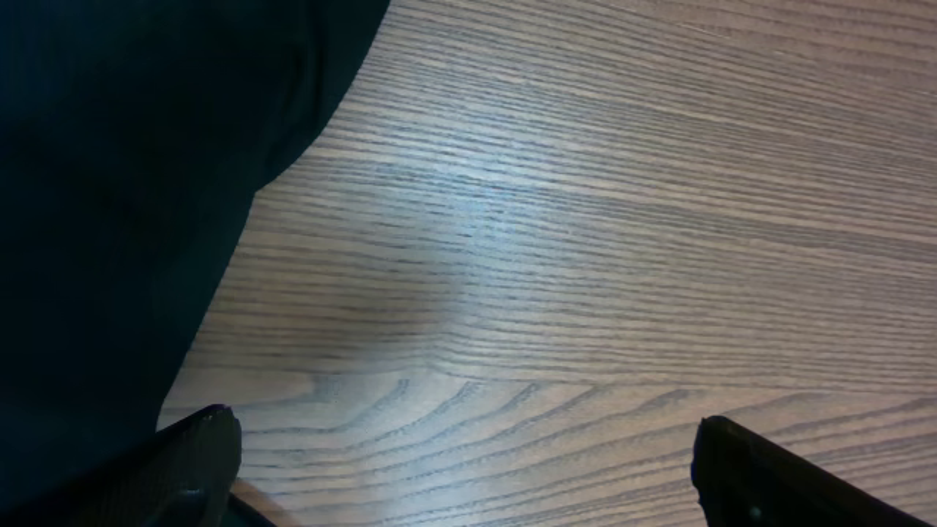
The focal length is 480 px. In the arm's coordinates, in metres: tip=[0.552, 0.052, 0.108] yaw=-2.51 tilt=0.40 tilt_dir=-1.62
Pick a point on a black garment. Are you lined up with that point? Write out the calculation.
Black garment: at (170, 95)
Where the gripper would land: (400, 304)
Error right in the picture ≈ -0.079 m
Error up in the picture ≈ 0.079 m
Picture right, in the arm's axes = (cos(yaw), sin(yaw)) = (cos(-2.51), sin(-2.51)) = (-0.807, -0.590)
Picture up, in the arm's axes = (-sin(yaw), cos(yaw)) = (0.590, -0.807)
Move = error right × picture right + error up × picture up = -0.079 × (-0.807, -0.590) + 0.079 × (0.590, -0.807) = (0.110, -0.017) m
Goal = tip + move = (0.552, 0.052) + (0.110, -0.017) = (0.662, 0.035) m
Length of the move = √(0.110² + (-0.017)²) = 0.111 m
Lined up (within 0.02 m)? 0.111 ≥ 0.02, so no
